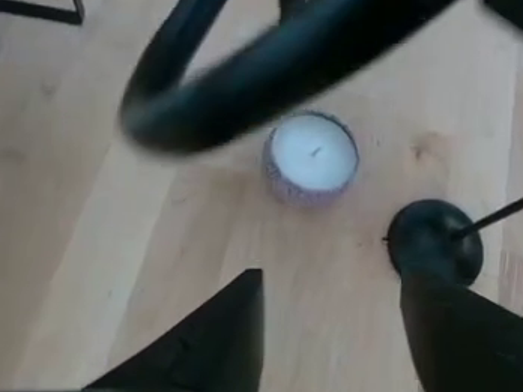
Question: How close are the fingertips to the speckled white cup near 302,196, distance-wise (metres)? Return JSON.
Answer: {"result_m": 0.202}

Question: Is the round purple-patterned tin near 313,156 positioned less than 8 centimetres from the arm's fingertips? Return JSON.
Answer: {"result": false}

